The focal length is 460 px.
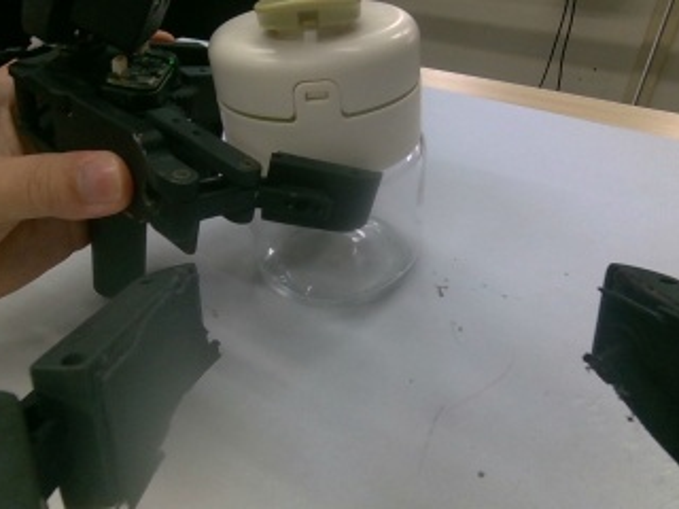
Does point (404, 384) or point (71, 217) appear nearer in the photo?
point (71, 217)

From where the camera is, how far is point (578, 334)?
7.63 inches

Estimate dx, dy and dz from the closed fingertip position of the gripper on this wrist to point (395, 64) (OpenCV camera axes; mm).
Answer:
(6, -69, 38)

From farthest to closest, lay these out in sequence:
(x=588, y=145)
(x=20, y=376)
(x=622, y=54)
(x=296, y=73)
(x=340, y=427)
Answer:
(x=622, y=54) → (x=588, y=145) → (x=20, y=376) → (x=340, y=427) → (x=296, y=73)

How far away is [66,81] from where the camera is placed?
0.488 ft

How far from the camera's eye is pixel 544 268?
0.226m

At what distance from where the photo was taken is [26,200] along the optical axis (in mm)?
142

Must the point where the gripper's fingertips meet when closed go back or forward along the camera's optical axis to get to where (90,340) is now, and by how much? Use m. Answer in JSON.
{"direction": "back", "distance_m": 0.046}

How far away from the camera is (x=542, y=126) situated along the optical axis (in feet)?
1.116

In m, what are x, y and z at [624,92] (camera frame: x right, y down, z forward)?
(0.814, -0.463, 1.276)

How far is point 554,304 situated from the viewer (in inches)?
8.15

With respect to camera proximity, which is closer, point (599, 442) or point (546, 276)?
point (599, 442)

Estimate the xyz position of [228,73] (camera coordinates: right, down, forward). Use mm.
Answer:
(-37, -60, 154)

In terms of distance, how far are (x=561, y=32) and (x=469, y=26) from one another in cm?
26.1

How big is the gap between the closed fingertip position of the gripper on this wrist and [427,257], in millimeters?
129

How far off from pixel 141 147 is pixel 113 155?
0.012 meters

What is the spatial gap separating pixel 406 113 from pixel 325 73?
35 millimetres

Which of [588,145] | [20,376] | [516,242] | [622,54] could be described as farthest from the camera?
[622,54]

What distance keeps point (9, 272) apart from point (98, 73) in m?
0.088

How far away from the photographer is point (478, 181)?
289mm

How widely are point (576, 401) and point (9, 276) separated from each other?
0.224 meters

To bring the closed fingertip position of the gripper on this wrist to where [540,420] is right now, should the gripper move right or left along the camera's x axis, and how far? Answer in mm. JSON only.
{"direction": "right", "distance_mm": 61}

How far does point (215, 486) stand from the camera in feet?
0.518

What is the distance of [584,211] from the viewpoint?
25.8 cm

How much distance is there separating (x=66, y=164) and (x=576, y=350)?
0.196m

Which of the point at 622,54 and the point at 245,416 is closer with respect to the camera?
the point at 245,416

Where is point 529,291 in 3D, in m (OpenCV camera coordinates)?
(0.090, 0.018, 0.214)
